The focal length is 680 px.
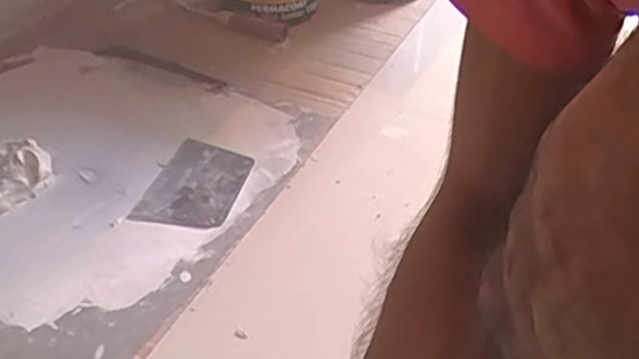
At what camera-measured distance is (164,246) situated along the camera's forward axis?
690 mm

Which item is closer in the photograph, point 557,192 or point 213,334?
point 557,192

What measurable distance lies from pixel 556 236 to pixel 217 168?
630mm

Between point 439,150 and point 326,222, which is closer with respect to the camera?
point 326,222

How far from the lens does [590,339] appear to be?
172 mm

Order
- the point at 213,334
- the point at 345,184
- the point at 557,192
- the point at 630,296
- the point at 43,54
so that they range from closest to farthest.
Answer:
1. the point at 630,296
2. the point at 557,192
3. the point at 213,334
4. the point at 345,184
5. the point at 43,54

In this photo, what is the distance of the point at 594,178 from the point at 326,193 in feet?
1.998

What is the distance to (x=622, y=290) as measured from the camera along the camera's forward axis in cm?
16.0

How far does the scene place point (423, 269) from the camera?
1.211ft

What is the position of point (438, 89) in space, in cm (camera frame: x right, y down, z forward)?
(16.2, -12.2, 91.7)

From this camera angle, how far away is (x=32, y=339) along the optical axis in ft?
1.987

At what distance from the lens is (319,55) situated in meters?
0.987

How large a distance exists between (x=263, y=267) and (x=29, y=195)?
0.892 ft

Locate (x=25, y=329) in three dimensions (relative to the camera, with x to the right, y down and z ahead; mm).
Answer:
(-266, 136, 611)

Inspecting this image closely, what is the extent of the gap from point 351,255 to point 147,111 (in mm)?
355

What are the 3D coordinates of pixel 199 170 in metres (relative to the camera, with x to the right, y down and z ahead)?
(-0.139, -0.011, 0.782)

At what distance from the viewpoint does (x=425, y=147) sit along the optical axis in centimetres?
84.5

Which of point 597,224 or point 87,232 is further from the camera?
point 87,232

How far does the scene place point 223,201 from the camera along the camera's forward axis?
0.738 meters

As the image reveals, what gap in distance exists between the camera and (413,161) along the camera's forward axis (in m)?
0.832

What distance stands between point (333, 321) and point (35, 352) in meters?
0.267

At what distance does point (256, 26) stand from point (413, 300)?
72.8 centimetres

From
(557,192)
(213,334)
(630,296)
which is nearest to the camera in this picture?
(630,296)
